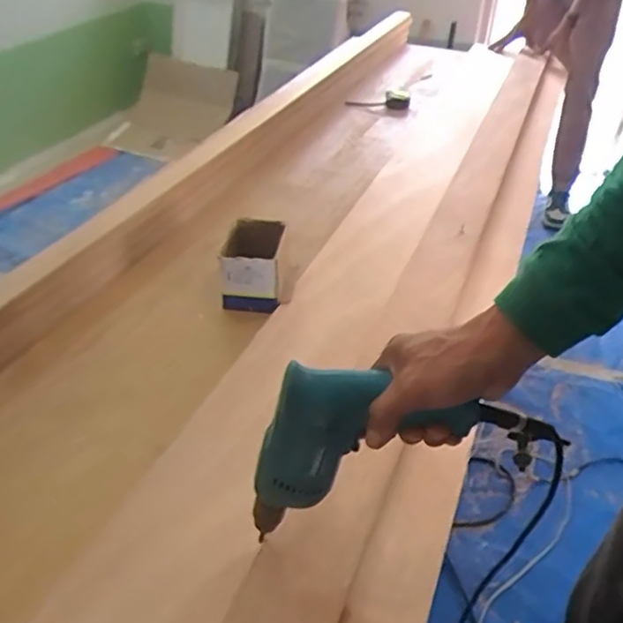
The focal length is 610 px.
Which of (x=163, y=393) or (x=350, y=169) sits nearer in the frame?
(x=163, y=393)

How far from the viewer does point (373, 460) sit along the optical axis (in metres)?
0.714

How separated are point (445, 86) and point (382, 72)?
9.29 inches

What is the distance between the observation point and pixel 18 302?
881 mm

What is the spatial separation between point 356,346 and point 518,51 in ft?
5.929

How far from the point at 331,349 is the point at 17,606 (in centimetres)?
50.3

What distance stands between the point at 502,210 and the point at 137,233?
0.733m

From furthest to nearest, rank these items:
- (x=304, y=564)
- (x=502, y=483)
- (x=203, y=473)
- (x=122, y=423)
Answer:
1. (x=502, y=483)
2. (x=122, y=423)
3. (x=203, y=473)
4. (x=304, y=564)

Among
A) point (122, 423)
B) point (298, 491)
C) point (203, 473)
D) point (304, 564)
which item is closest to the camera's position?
point (298, 491)

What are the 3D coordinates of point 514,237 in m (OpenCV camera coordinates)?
(0.400, -0.146, 1.206)

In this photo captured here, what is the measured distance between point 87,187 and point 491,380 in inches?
97.21

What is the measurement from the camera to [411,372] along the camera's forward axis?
48.3cm

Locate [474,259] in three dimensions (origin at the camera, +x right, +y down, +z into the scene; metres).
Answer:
(0.299, -0.095, 1.120)

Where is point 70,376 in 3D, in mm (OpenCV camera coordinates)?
(-344, 93, 871)

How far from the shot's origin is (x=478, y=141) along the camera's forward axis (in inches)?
61.53

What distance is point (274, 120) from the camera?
1539 millimetres

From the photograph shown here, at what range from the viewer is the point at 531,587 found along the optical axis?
50.66 inches

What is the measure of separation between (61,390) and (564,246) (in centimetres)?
68.3

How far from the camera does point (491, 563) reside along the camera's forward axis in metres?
1.350

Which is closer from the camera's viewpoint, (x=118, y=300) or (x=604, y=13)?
(x=118, y=300)

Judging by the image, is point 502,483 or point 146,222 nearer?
point 146,222

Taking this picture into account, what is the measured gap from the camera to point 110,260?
1047 millimetres

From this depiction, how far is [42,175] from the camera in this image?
2.663 m
